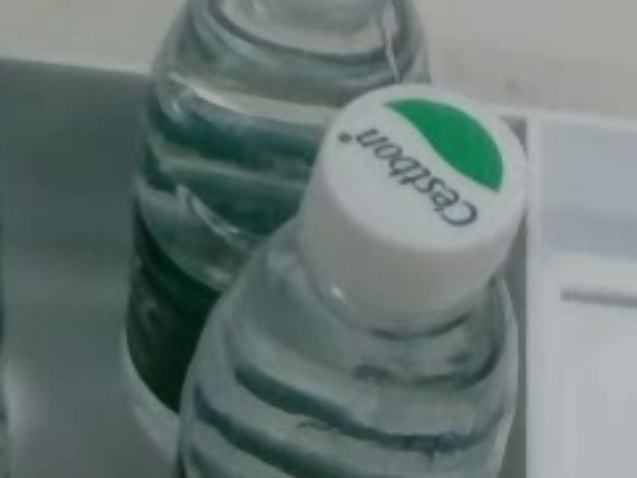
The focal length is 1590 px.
what depth is the white cap at
No need to be exact. Answer in a sentence.
=> The estimated depth of the white cap from the camera is 23 cm.
7 cm: is the white cap wider than that? (Y/N)
=> N
